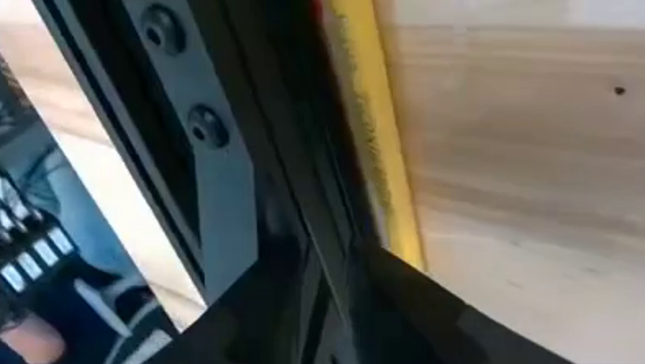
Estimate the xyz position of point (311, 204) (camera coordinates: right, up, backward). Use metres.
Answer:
(-0.003, -0.005, -0.118)

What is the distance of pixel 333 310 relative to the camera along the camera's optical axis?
0.448 feet

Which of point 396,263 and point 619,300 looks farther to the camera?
point 619,300

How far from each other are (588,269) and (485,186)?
2.7 centimetres

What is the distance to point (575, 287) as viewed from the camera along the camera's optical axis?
121mm

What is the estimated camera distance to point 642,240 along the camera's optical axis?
4.06 inches

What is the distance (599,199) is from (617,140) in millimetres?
14

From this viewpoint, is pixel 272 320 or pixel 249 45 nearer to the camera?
pixel 272 320

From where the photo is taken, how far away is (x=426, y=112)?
11.2 cm

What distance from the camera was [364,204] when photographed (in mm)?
131

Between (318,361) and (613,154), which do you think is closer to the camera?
(613,154)

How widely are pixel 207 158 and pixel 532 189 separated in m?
0.07

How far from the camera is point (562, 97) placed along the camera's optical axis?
9.3 cm

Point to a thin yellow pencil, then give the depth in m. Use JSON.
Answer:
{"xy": [356, 63], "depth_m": 0.109}

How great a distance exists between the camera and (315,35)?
0.11 meters

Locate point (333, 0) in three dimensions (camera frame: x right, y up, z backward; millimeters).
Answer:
(2, 36, -104)

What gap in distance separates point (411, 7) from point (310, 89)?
28 mm

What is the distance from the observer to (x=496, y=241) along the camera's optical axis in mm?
125
